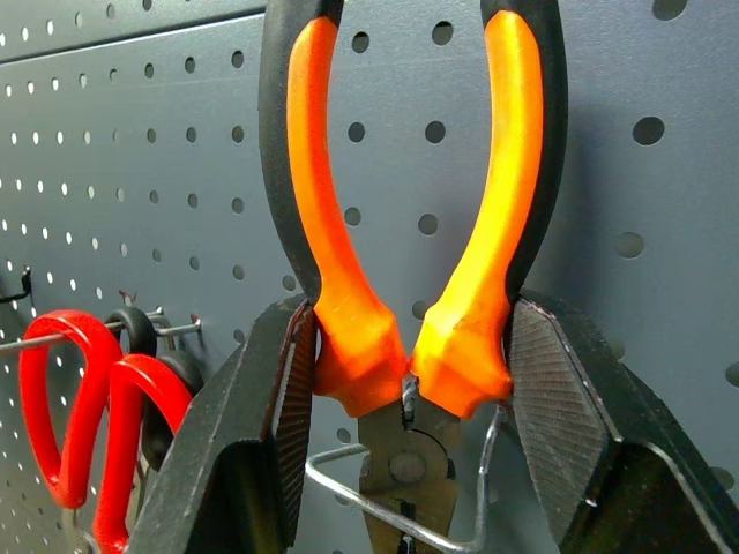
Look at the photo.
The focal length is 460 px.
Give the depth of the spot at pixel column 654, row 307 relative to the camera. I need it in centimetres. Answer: 11.2 centimetres.
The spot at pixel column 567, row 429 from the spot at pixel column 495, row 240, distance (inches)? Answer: 1.3 inches.
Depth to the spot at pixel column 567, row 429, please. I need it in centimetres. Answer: 6.8 centimetres.
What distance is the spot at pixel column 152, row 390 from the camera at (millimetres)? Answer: 159 millimetres.
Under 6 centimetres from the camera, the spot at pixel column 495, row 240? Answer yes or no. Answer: No.
